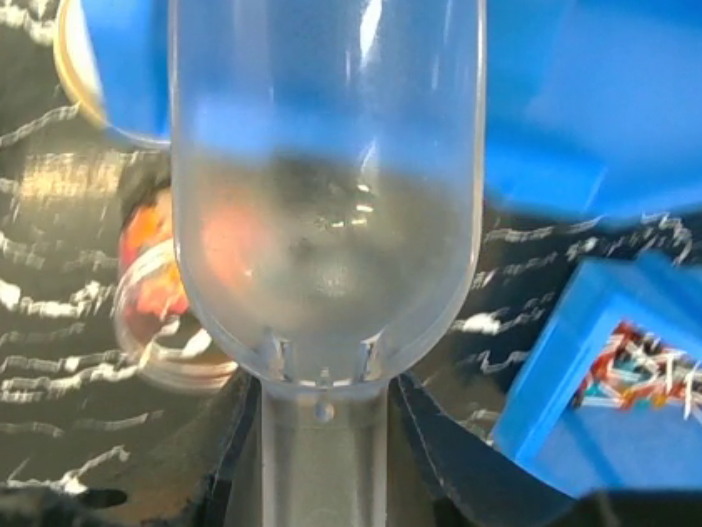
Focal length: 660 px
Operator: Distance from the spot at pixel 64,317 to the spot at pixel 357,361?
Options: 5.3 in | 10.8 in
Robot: 10.8 in
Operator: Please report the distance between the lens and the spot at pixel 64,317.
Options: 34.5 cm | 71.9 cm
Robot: 34.5 cm
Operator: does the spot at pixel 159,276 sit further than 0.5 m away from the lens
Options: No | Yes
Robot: No
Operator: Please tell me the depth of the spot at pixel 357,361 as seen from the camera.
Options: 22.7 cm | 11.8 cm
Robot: 11.8 cm
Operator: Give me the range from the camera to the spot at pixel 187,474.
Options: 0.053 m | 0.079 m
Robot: 0.079 m
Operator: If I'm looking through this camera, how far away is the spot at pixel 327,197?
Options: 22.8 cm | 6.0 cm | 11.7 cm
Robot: 11.7 cm
